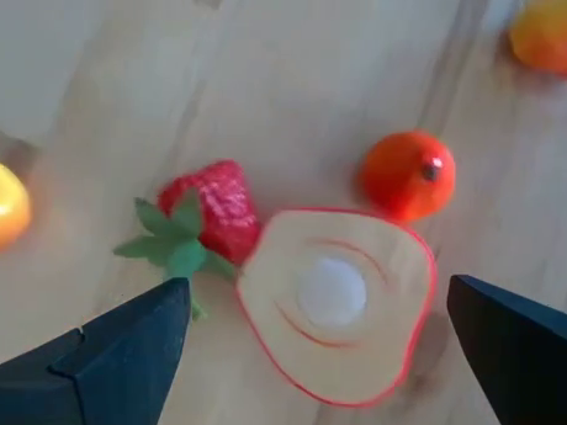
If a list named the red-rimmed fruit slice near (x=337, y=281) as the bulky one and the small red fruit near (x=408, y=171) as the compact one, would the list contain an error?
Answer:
no
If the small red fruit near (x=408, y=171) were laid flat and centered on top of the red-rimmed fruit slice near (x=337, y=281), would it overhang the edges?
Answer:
no
